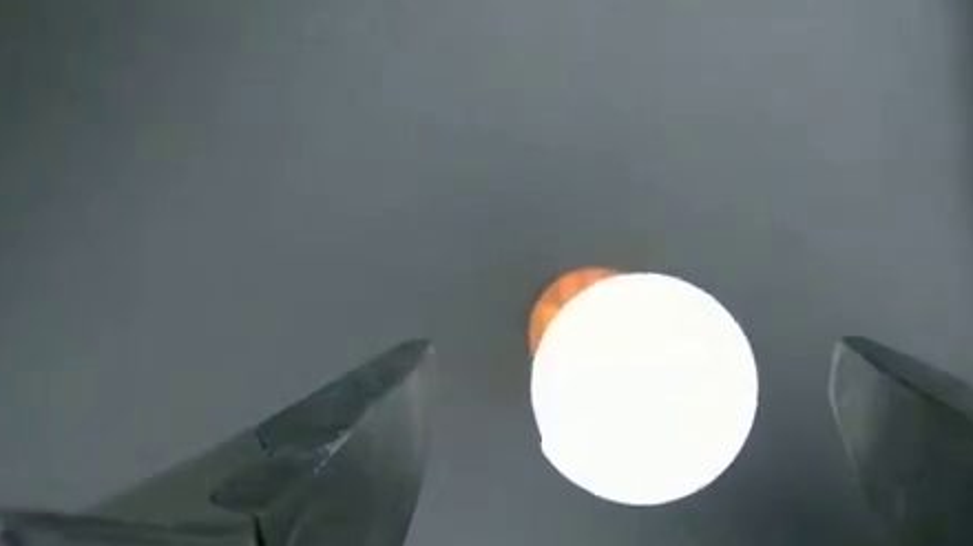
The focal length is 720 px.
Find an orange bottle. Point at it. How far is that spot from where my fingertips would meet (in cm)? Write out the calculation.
Where the fingertips would meet: at (632, 362), depth ≈ 10.9 cm
Orange bottle: at (642, 385), depth ≈ 13.7 cm
Forward = object depth − fingertip depth = 13.7 − 10.9 = 2.8 cm
Right of the fingertips ≈ 0.5 cm
Down from the fingertips ≈ 0.9 cm
Distance = √(forward² + right² + down²) = √(2.8² + 0.5² + 0.9²) = 3.0 cm
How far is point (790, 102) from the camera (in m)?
0.210
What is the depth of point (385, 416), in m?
0.084
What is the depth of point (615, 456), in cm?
13.7
